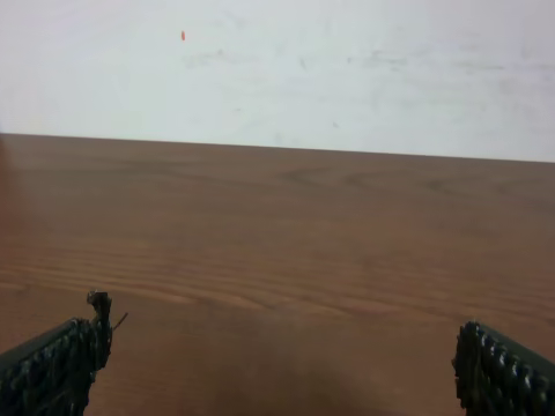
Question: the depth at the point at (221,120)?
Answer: Approximately 61.0 cm

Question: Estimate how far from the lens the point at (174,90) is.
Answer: Approximately 59.3 cm

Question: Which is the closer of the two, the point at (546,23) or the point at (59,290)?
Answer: The point at (59,290)

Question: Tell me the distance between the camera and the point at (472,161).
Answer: Approximately 59.3 cm

